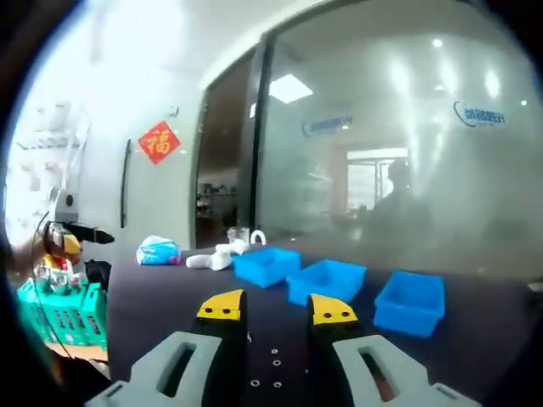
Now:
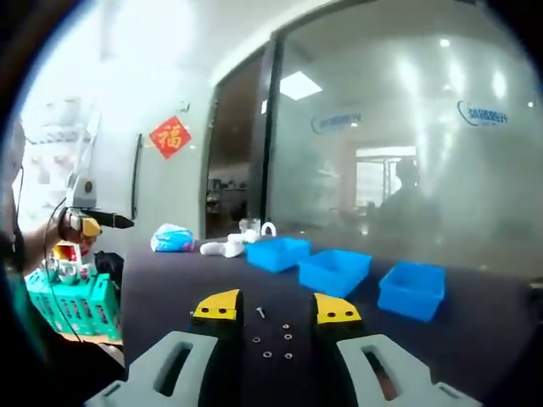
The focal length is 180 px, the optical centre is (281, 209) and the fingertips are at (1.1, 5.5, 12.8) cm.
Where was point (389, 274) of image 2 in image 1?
[385, 289]
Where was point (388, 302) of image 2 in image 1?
[384, 320]
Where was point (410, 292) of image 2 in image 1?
[407, 310]
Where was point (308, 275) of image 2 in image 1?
[299, 291]
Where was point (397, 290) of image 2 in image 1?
[394, 307]
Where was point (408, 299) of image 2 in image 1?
[406, 317]
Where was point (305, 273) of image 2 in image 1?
[295, 289]
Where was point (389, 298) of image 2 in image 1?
[386, 316]
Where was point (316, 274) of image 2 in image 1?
[307, 291]
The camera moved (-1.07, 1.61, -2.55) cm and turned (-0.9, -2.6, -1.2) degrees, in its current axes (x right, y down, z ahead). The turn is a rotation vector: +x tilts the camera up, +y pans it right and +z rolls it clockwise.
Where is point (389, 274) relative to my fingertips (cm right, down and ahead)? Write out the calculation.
Match in image 1: (385, 289)
Lens distortion: too large to triangulate
Depth by eye ≈ 27.7 cm
Right of the camera ≈ 20.0 cm
Down from the camera ≈ 12.1 cm
From the fingertips = (right, down, depth) - fingertips = (20.0, 12.1, 27.7) - (1.1, 5.5, 12.8) = (18.9, 6.6, 14.9) cm
Is that point where the fingertips would close? no
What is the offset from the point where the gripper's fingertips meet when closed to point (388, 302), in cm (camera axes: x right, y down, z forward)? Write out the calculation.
Match in image 1: (384, 320)
Lens distortion: too large to triangulate
Depth by eye ≈ 23.5 cm
Right of the camera ≈ 17.9 cm
Down from the camera ≈ 15.6 cm
From the fingertips = (right, down, depth) - fingertips = (17.9, 15.6, 23.5) - (1.1, 5.5, 12.8) = (16.8, 10.1, 10.7) cm
Is that point where the fingertips would close? no
